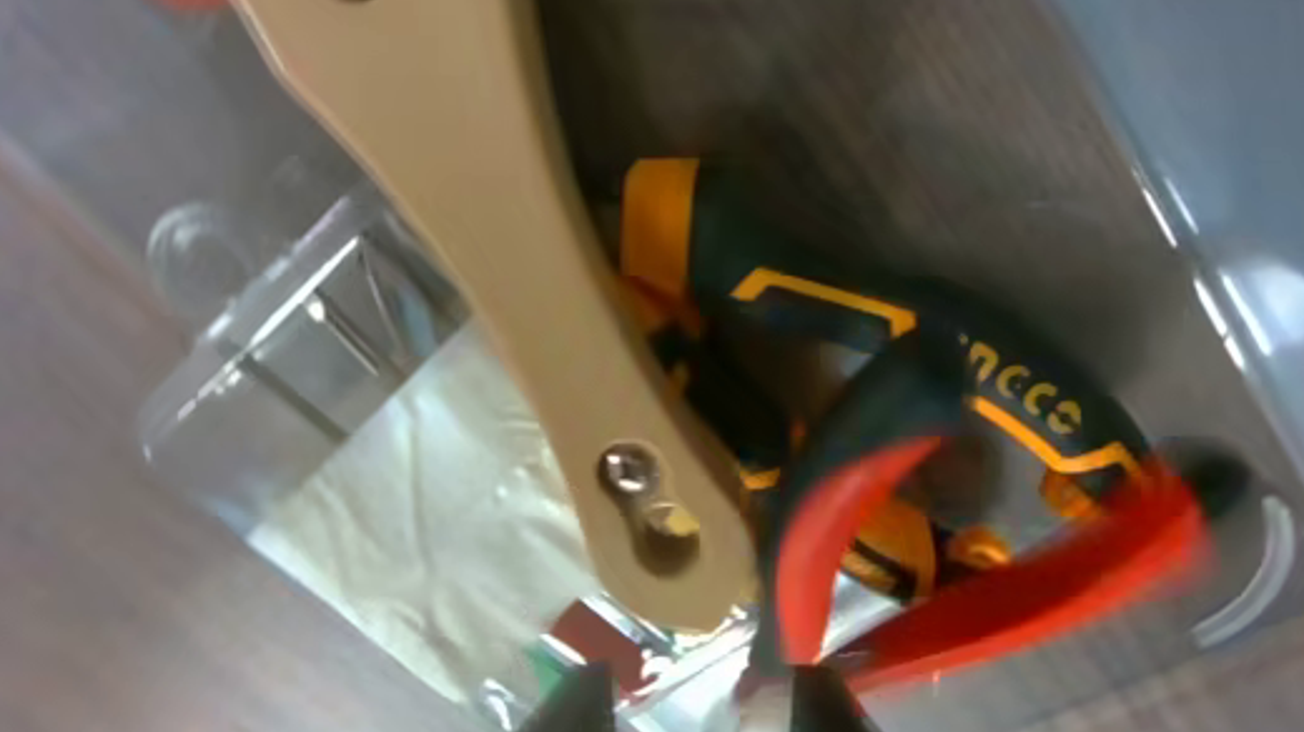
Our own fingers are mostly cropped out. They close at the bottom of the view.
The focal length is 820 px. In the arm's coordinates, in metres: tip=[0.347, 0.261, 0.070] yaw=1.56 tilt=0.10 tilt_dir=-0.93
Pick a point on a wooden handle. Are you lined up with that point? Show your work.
Wooden handle: pixel (412, 63)
Where the gripper would land: (706, 557)
Gap right in the picture ~ -0.039 m
Gap up in the picture ~ 0.066 m
Picture right, in the arm's axes = (cos(yaw), sin(yaw)) = (cos(1.56), sin(1.56)) = (0.011, 1.000)
Picture up, in the arm's axes = (-sin(yaw), cos(yaw)) = (-1.000, 0.011)
Move = gap right * picture right + gap up * picture up = -0.039 * (0.011, 1.000) + 0.066 * (-1.000, 0.011) = (-0.066, -0.038) m
Target = tip + move = (0.347, 0.261) + (-0.066, -0.038) = (0.281, 0.223) m
Distance to move = sqrt((-0.066)**2 + (-0.038)**2) = 0.076 m
Lined up (within 0.02 m)? 0.076 >= 0.02, so no
